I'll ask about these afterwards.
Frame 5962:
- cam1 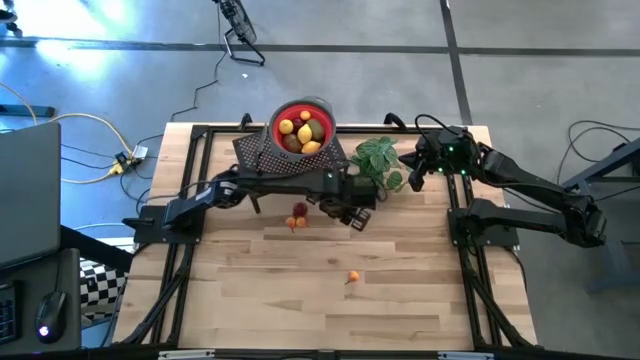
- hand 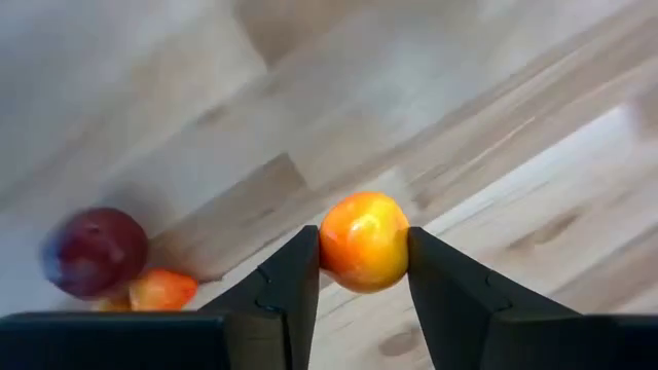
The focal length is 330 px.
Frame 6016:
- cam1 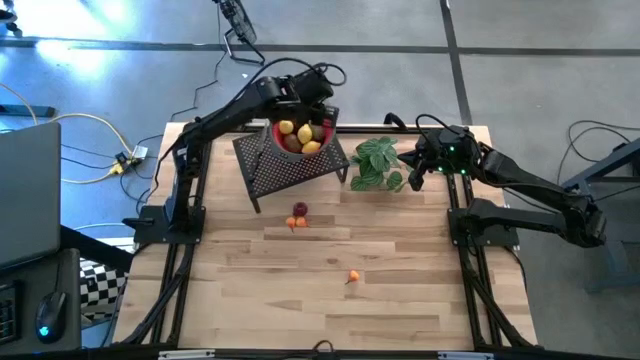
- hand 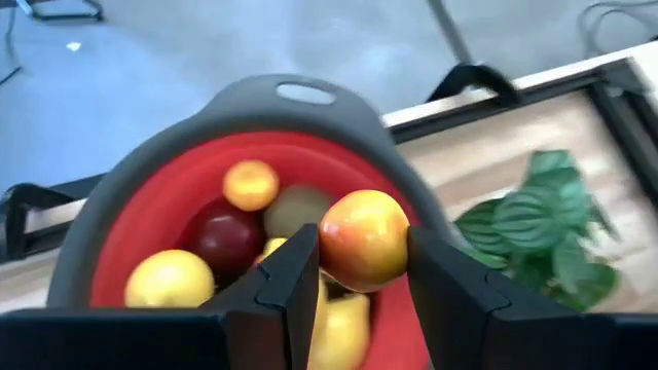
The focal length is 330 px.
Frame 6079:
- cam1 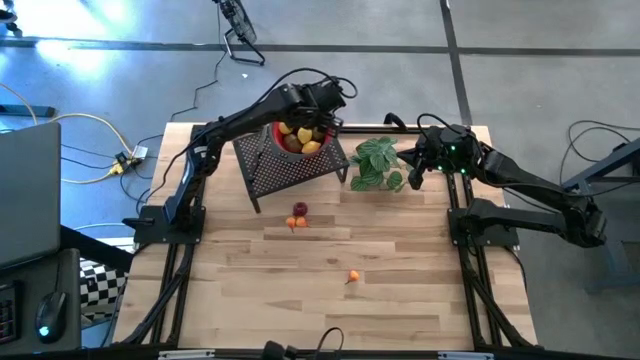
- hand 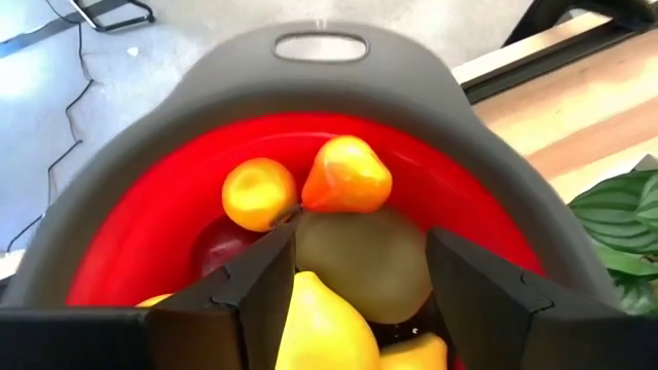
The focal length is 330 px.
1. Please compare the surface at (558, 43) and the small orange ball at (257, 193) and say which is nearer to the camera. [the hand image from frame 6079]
The small orange ball at (257, 193)
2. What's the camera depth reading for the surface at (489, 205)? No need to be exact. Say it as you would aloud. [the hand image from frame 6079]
Five inches
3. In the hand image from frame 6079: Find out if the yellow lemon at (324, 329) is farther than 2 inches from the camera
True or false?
True
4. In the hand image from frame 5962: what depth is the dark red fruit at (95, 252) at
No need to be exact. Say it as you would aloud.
Seven inches
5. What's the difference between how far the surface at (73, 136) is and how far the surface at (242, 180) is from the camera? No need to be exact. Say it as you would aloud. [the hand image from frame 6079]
Forty-eight inches
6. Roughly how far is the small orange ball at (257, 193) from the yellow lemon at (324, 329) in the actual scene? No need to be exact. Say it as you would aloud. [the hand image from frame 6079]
Two inches
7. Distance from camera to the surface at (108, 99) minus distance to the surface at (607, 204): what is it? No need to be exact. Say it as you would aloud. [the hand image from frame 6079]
Forty-six inches
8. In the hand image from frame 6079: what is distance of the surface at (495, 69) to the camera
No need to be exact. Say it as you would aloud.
Thirteen inches
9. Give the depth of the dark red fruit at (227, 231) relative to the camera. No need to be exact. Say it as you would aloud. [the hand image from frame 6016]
Eight inches
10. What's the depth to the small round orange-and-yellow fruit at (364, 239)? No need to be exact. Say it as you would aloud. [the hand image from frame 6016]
Four inches
